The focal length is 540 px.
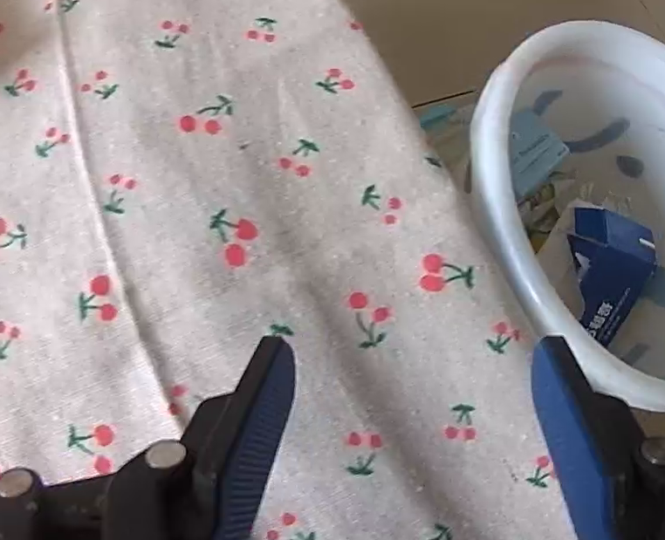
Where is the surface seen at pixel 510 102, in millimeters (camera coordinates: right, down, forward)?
(68, -65, 192)

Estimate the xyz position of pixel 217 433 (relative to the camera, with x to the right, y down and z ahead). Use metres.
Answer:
(-0.020, 0.028, 0.088)

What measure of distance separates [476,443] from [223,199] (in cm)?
10.7

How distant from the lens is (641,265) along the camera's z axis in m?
0.27

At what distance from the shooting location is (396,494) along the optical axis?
0.481ft

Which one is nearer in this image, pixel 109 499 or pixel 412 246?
pixel 109 499

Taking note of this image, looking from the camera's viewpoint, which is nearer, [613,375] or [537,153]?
[613,375]

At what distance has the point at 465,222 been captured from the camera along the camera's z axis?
0.569 feet

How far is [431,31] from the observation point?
56.3cm

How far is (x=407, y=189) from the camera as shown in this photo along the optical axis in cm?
17.4

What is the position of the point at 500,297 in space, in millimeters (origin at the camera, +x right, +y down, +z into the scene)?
(54, 10, 169)

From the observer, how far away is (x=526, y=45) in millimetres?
203

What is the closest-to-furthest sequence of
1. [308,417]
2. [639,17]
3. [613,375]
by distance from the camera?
[308,417] → [613,375] → [639,17]

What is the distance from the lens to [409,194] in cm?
17.3

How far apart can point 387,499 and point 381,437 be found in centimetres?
1.9

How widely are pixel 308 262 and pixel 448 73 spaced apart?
0.46 metres

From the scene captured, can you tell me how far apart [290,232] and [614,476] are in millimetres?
116

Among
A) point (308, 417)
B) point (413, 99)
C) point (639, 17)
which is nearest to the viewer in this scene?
point (308, 417)

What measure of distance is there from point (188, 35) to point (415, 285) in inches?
4.57

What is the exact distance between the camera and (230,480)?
8.1 cm

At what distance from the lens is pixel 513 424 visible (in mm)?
159

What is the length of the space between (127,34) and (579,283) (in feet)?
0.83

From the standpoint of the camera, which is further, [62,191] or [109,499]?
[62,191]
